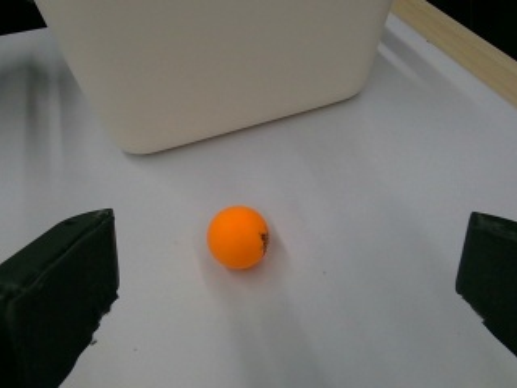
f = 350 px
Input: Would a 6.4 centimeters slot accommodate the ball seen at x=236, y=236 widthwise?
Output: yes
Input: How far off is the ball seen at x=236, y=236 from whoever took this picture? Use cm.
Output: around 21.1 centimeters
